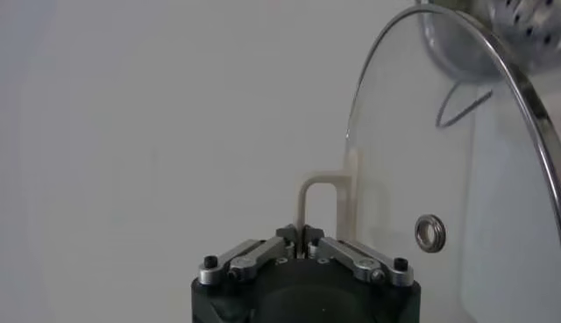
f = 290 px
[request] Depth reading at the point at x=253, y=219?
[reply] 0.56 meters
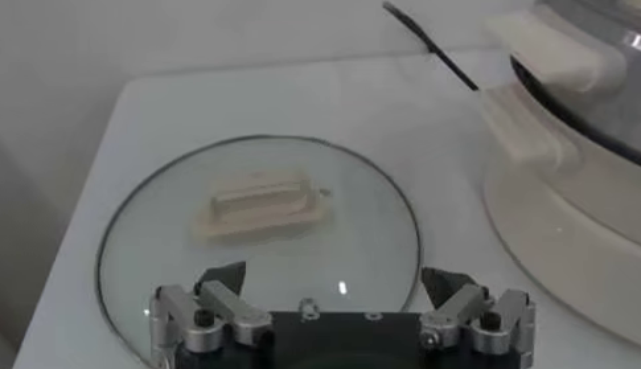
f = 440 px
[request] Depth reading at the point at x=362, y=285?
[reply] 0.34 meters
